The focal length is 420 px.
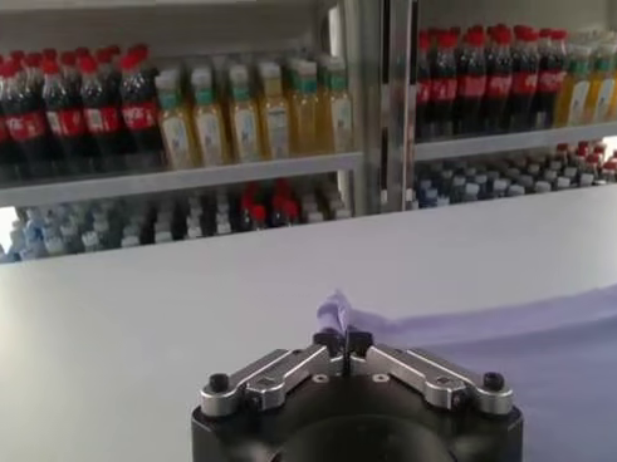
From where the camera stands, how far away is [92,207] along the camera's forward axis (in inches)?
42.34

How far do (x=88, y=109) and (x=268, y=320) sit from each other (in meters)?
0.74

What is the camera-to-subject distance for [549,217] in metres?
0.42

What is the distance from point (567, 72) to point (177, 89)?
0.94m

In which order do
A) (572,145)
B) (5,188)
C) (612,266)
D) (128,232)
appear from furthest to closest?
(572,145), (128,232), (5,188), (612,266)

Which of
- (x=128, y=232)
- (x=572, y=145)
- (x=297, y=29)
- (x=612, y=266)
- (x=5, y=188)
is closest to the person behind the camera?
(x=612, y=266)

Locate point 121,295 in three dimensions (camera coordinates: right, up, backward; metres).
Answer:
(-0.150, -0.052, -0.333)

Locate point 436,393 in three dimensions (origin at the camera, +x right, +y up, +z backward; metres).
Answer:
(0.050, -0.063, -0.159)

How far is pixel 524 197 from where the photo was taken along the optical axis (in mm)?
469

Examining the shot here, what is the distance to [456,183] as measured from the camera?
1112 millimetres

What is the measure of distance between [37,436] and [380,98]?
30.97 inches

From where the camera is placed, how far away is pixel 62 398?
240 millimetres

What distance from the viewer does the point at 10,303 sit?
33.3 centimetres

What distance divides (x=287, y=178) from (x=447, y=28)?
65.2 cm

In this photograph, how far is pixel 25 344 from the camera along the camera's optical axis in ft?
0.94

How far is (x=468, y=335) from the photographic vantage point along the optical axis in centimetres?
27.1

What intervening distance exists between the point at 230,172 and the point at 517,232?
64.8 centimetres

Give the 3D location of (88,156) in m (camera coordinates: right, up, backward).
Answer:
(-0.458, 0.155, -0.871)

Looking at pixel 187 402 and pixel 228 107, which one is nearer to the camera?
pixel 187 402

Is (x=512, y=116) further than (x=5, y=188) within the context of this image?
Yes

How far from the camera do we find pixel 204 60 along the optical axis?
1071 millimetres

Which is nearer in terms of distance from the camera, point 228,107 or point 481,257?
point 481,257

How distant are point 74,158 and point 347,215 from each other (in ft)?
1.99
